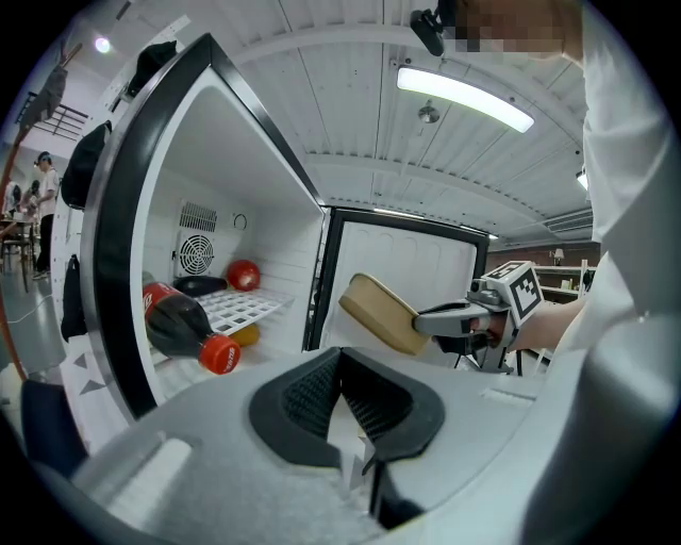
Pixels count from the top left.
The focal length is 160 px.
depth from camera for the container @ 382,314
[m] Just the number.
0.22
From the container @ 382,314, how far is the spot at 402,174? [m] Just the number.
2.81
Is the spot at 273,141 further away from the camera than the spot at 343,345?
no
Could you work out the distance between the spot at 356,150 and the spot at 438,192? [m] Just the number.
1.87
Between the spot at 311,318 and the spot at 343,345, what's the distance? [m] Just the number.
0.11
